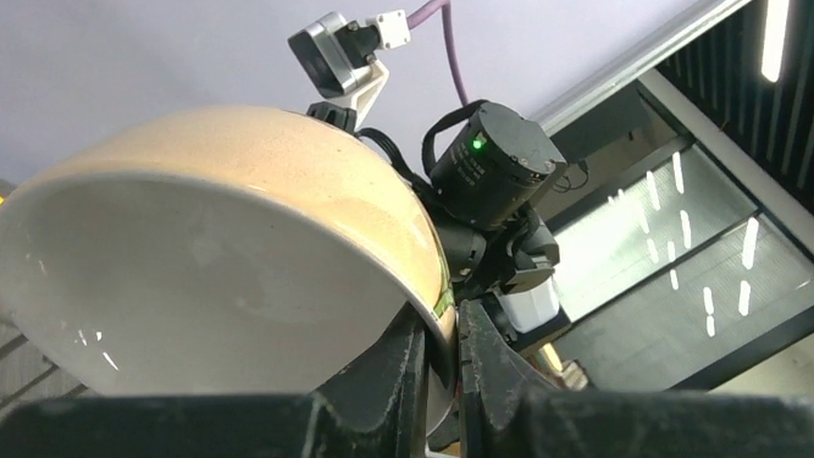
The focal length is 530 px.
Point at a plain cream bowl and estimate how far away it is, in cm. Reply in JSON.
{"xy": [214, 255], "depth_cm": 18.2}
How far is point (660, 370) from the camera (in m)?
3.75
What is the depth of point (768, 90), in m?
3.03
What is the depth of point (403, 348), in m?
0.10
